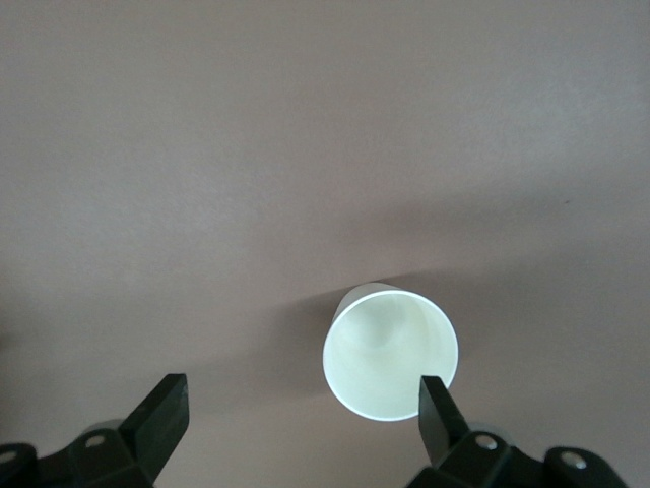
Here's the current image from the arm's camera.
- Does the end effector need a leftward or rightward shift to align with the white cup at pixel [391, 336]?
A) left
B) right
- B
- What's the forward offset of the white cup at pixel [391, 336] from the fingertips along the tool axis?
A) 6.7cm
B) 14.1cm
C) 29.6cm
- B
